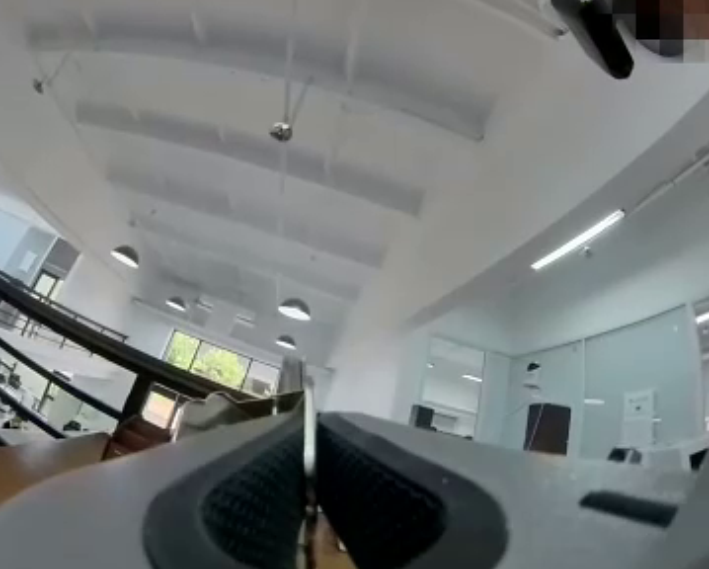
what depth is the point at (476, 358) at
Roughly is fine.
460 centimetres
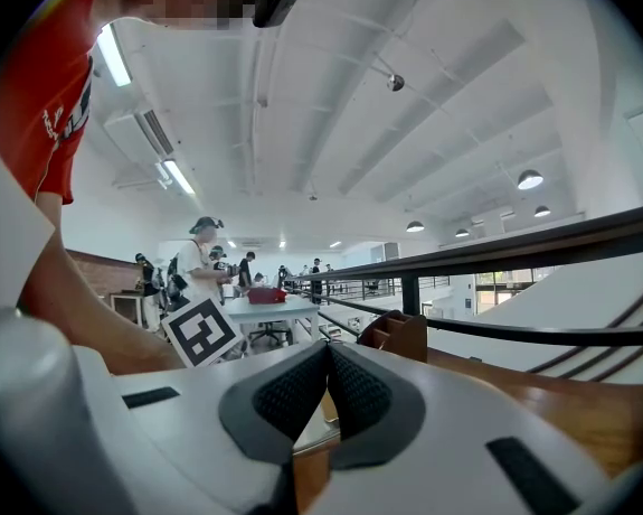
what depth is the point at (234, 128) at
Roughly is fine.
236 centimetres
